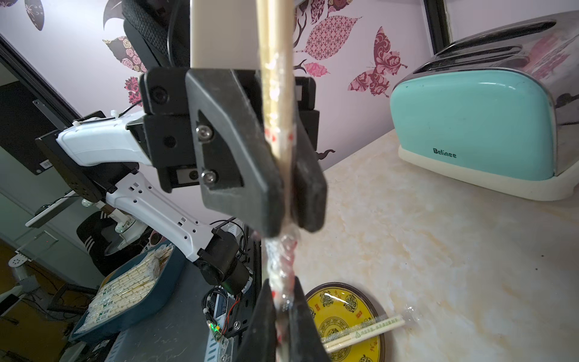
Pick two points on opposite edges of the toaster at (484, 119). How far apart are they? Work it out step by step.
True size ≈ 24.6 cm
Endpoints: (484, 32), (484, 187)
Size in the image = 187 − 32 = 155 px
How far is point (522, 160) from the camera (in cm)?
28.0
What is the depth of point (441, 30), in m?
0.575
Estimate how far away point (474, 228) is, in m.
0.322
